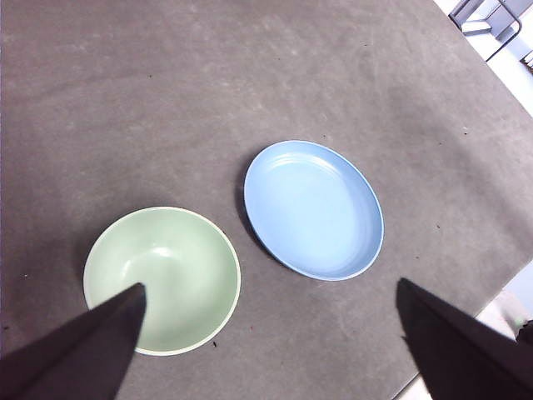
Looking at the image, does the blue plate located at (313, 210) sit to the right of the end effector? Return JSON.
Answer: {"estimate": true}
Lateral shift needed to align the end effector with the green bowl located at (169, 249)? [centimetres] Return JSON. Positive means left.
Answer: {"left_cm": 11.1}
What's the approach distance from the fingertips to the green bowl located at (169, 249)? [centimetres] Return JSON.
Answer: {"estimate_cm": 25.3}
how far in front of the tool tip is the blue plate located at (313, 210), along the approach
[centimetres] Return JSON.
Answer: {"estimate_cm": 36.4}
